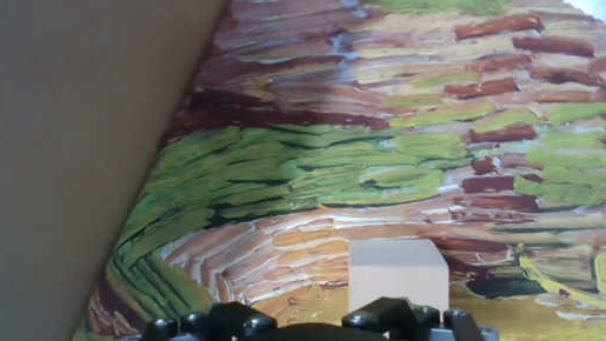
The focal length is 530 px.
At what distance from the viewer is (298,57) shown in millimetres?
356

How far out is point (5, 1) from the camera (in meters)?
0.242

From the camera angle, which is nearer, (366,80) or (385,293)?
(385,293)

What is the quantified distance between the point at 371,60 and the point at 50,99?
0.643 ft

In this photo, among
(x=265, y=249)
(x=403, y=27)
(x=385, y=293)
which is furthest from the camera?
(x=265, y=249)

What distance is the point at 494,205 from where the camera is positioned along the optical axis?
1.198 ft

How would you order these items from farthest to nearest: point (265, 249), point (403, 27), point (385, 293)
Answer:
point (265, 249) > point (403, 27) > point (385, 293)

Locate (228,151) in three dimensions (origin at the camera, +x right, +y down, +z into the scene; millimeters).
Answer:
(-51, -13, 366)

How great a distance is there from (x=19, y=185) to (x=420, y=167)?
24.4 centimetres

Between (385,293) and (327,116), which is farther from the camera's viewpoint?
(327,116)

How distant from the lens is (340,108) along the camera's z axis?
36.1cm

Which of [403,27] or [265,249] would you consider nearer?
[403,27]

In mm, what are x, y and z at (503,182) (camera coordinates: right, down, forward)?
(138, 8, 363)

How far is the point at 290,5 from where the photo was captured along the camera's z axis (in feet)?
1.152

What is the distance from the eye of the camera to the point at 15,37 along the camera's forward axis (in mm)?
253

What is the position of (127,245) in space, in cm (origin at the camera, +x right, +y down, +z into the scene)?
(-12.1, 5.2, 37.5)

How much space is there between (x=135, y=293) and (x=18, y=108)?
163mm

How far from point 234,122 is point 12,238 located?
148 millimetres

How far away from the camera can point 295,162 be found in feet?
1.207

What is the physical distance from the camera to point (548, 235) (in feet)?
1.203

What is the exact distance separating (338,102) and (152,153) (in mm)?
133

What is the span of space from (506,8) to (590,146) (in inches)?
4.30

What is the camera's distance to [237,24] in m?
0.353
